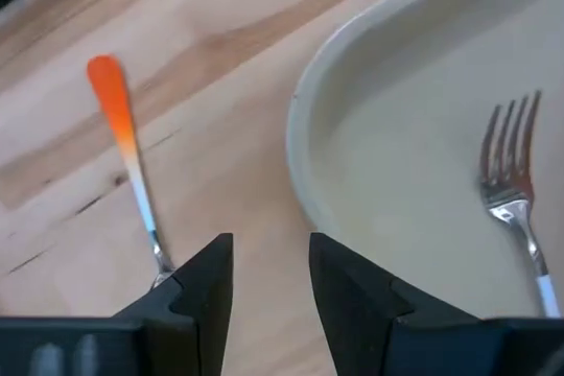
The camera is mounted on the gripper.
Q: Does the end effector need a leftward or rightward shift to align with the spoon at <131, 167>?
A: Left.
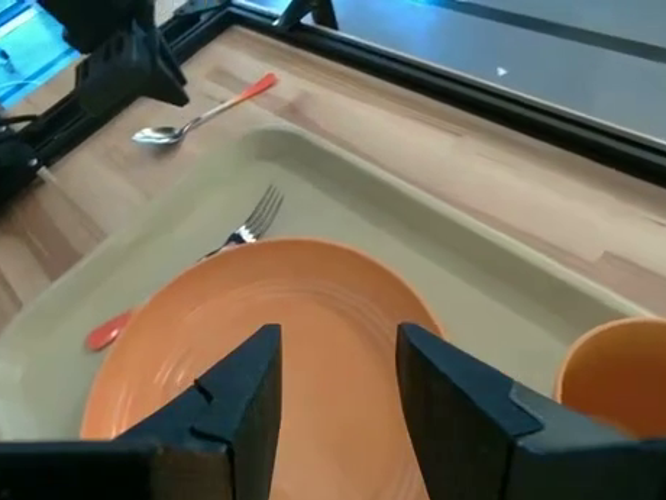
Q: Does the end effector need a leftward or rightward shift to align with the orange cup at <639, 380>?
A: Right.
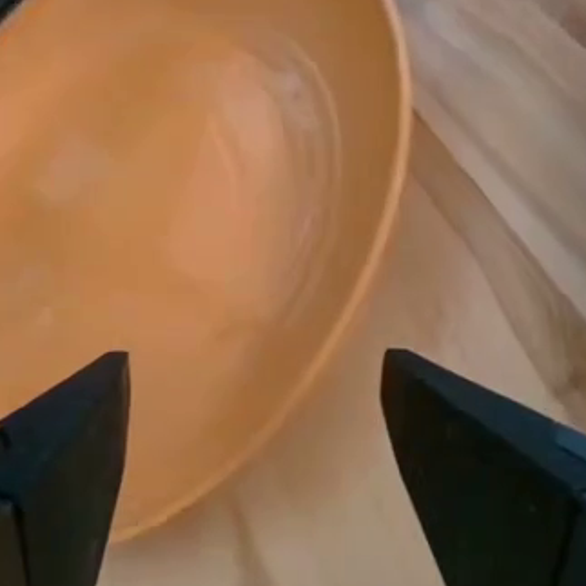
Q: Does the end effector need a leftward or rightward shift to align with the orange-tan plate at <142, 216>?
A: Left.
